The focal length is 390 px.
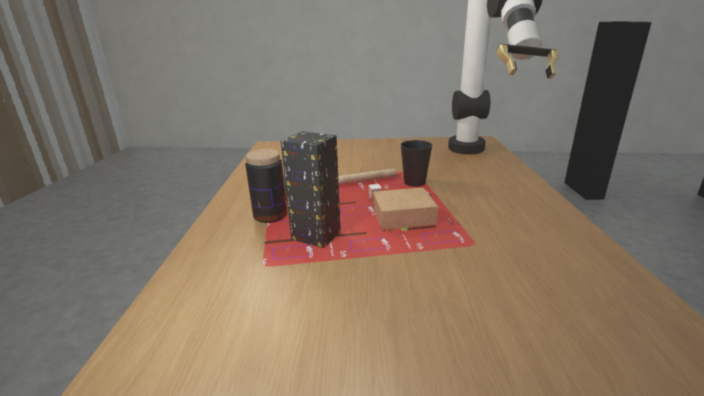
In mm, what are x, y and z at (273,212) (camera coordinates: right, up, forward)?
(-175, -32, 870)

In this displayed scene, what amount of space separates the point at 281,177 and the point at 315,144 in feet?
0.63

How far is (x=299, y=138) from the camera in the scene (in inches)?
28.87

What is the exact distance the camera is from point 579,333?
55.8 centimetres

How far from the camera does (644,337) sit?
0.55 meters

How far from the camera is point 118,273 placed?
7.111ft

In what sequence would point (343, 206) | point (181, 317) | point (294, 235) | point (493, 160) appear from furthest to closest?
1. point (493, 160)
2. point (343, 206)
3. point (294, 235)
4. point (181, 317)

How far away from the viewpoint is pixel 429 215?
2.771 feet

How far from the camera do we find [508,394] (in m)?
0.47

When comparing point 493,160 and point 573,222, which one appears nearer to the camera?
point 573,222

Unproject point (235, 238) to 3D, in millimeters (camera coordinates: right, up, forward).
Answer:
(-245, -85, 827)

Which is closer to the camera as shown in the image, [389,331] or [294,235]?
[389,331]

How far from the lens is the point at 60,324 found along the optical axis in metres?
1.81

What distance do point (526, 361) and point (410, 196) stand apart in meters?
0.44

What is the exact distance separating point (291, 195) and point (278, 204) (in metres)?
0.12

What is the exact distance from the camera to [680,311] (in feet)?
1.95

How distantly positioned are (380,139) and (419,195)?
603 millimetres

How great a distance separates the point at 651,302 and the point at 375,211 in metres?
0.52

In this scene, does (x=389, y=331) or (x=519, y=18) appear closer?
(x=389, y=331)

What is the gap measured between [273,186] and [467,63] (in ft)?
2.39

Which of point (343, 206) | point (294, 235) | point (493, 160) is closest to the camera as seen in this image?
point (294, 235)

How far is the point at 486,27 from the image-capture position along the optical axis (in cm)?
113.9

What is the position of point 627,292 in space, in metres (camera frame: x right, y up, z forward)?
(0.445, -0.153, 0.635)
